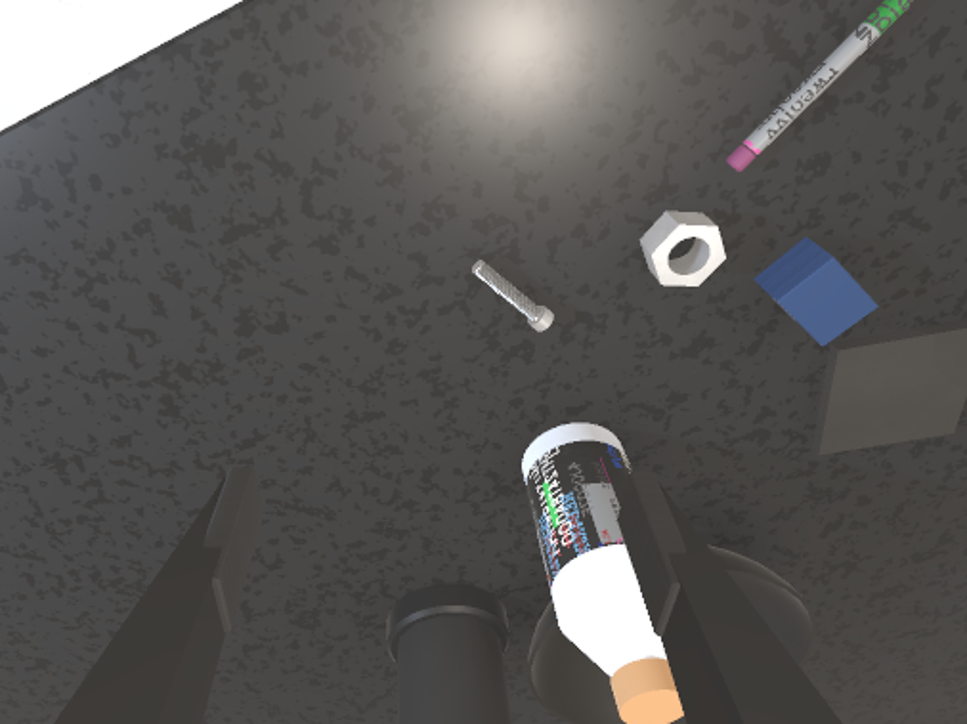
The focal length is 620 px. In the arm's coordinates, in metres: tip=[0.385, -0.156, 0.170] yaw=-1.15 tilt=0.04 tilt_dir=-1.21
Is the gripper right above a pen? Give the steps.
Pen: at (828, 73)
Going straight down, the gripper lands at: (417, 190)
Error right in the image: about 0.174 m
Error up in the image: about 0.056 m
Image right, in the arm's axes = (cos(yaw), sin(yaw)) = (cos(-1.15), sin(-1.15)) = (0.408, -0.913)
Image up, in the arm's axes = (-sin(yaw), cos(yaw)) = (0.913, 0.408)
Move = error right * image right + error up * image up = 0.174 * (0.408, -0.913) + 0.056 * (0.913, 0.408) = (0.122, -0.136) m
Target = tip + move = (0.385, -0.156) + (0.122, -0.136) = (0.507, -0.292) m
Distance to move = sqrt(0.122^2 + (-0.136)^2) = 0.183 m
Lined up (within 0.02 m)? 0.183 >= 0.02, so no
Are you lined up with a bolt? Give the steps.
Bolt: at (515, 297)
Going straight down, the gripper lands at: (417, 190)
Error right in the image: about 0.050 m
Error up in the image: about -0.053 m
Image right, in the arm's axes = (cos(yaw), sin(yaw)) = (cos(-1.15), sin(-1.15)) = (0.408, -0.913)
Image up, in the arm's axes = (-sin(yaw), cos(yaw)) = (0.913, 0.408)
Move = error right * image right + error up * image up = 0.050 * (0.408, -0.913) + (-0.053) * (0.913, 0.408) = (-0.028, -0.067) m
Target = tip + move = (0.385, -0.156) + (-0.028, -0.067) = (0.357, -0.223) m
Distance to move = sqrt((-0.028)^2 + (-0.067)^2) = 0.073 m
Lined up (within 0.02 m)? 0.073 >= 0.02, so no
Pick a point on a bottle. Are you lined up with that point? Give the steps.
Bottle: at (597, 566)
Going straight down, the gripper lands at: (417, 190)
Error right in the image: about 0.083 m
Error up in the image: about -0.149 m
Image right, in the arm's axes = (cos(yaw), sin(yaw)) = (cos(-1.15), sin(-1.15)) = (0.408, -0.913)
Image up, in the arm's axes = (-sin(yaw), cos(yaw)) = (0.913, 0.408)
Move = error right * image right + error up * image up = 0.083 * (0.408, -0.913) + (-0.149) * (0.913, 0.408) = (-0.102, -0.137) m
Target = tip + move = (0.385, -0.156) + (-0.102, -0.137) = (0.283, -0.293) m
Distance to move = sqrt((-0.102)^2 + (-0.137)^2) = 0.171 m
Lined up (within 0.02 m)? 0.171 >= 0.02, so no
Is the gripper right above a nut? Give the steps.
Nut: at (688, 262)
Going straight down, the gripper lands at: (417, 190)
Error right in the image: about 0.136 m
Error up in the image: about -0.034 m
Image right, in the arm's axes = (cos(yaw), sin(yaw)) = (cos(-1.15), sin(-1.15)) = (0.408, -0.913)
Image up, in the arm's axes = (-sin(yaw), cos(yaw)) = (0.913, 0.408)
Move = error right * image right + error up * image up = 0.136 * (0.408, -0.913) + (-0.034) * (0.913, 0.408) = (0.024, -0.138) m
Target = tip + move = (0.385, -0.156) + (0.024, -0.138) = (0.409, -0.294) m
Distance to move = sqrt(0.024^2 + (-0.138)^2) = 0.140 m
Lined up (within 0.02 m)? 0.140 >= 0.02, so no
